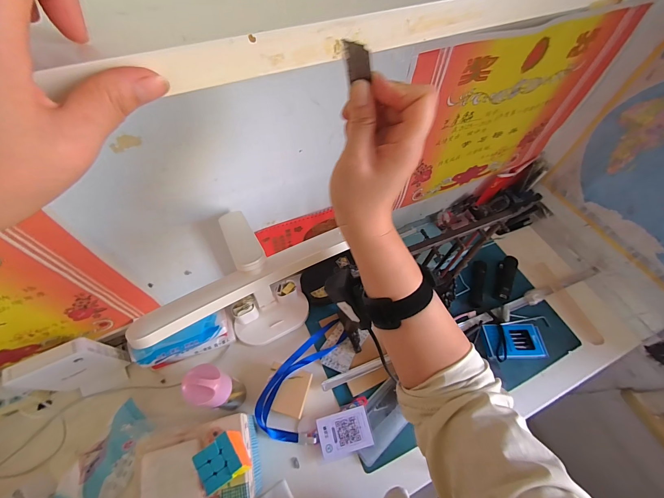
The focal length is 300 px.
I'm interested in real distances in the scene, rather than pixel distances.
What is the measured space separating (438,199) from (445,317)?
1.746ft

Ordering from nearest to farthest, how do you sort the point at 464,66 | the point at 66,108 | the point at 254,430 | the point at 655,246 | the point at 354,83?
the point at 66,108
the point at 354,83
the point at 464,66
the point at 254,430
the point at 655,246

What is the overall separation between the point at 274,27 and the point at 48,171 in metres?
0.136

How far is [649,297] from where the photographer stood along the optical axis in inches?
26.82

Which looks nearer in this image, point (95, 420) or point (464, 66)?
point (464, 66)

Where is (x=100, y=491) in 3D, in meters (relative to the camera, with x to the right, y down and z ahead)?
(-0.381, 0.400, 0.489)

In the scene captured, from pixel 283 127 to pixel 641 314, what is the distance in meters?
0.918

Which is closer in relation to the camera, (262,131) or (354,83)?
(354,83)

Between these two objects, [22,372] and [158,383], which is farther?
[158,383]

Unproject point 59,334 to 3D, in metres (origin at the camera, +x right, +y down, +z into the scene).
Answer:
(-0.471, 0.148, 0.514)

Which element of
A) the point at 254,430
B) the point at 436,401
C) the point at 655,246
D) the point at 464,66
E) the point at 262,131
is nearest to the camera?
the point at 436,401

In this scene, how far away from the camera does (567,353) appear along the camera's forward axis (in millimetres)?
671

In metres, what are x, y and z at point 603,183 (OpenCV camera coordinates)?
(0.622, -0.150, 0.680)

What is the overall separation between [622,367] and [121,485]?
1.170 m

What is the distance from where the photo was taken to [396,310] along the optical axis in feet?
0.921

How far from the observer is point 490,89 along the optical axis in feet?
1.681

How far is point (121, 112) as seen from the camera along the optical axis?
15.2cm

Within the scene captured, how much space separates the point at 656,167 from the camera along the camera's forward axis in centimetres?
58.8

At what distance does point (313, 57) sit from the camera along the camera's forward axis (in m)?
0.190

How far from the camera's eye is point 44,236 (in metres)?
0.367

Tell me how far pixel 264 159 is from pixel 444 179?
0.444m

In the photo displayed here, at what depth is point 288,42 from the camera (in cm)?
17.8

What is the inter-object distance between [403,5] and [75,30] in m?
0.186
